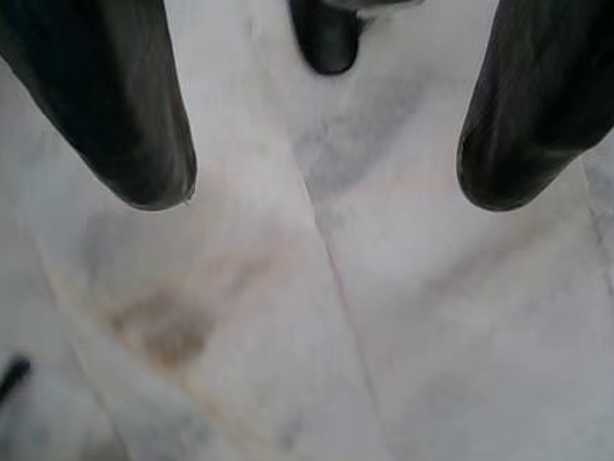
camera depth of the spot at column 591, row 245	26.0 inches.
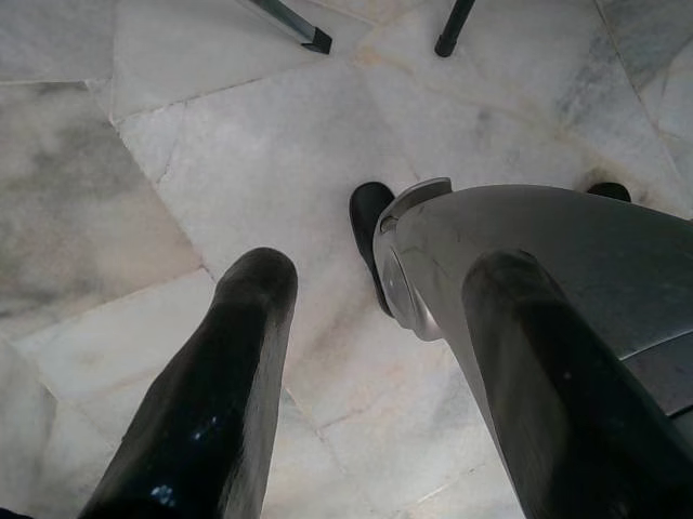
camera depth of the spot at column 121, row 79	21.6 inches.
